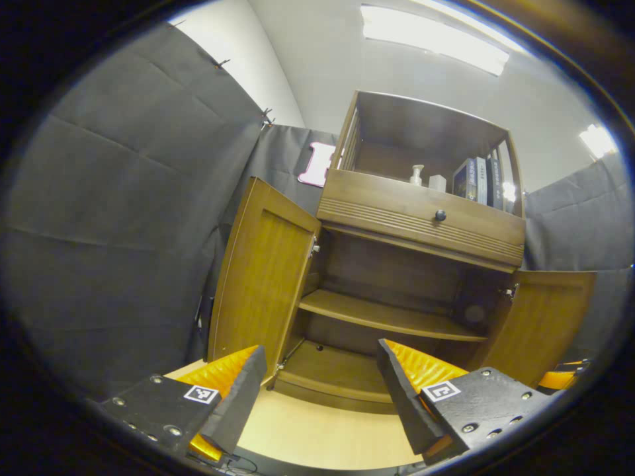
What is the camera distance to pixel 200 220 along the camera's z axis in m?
0.885

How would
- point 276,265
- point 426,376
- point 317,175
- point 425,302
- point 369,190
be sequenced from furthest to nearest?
point 317,175
point 425,302
point 369,190
point 276,265
point 426,376

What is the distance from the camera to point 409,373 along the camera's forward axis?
80 millimetres

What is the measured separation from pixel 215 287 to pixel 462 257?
3.602 ft

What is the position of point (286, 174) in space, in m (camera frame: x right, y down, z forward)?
(-0.170, -0.398, 1.119)

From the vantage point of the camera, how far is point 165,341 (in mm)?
701

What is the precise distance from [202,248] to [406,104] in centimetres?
113.7

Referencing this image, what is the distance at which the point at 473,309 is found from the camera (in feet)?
1.866

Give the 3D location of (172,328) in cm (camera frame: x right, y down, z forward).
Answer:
(-70.2, 49.5, 75.3)

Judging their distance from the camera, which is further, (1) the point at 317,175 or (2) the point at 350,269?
(1) the point at 317,175

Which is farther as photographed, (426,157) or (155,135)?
(426,157)

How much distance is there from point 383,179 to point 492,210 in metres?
0.325

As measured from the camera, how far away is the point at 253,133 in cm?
110.3

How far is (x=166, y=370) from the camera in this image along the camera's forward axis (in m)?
0.663

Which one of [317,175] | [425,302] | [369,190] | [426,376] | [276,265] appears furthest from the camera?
[317,175]

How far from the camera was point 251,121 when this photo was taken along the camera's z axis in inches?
41.27

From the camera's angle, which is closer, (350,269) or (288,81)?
(350,269)

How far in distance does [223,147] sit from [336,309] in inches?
38.84

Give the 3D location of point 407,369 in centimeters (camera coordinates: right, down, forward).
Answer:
(4.8, 8.0, 8.6)

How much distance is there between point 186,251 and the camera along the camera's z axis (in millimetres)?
828

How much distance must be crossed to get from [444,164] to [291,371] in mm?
1088

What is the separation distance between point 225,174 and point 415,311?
1126 millimetres

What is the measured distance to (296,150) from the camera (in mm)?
1156
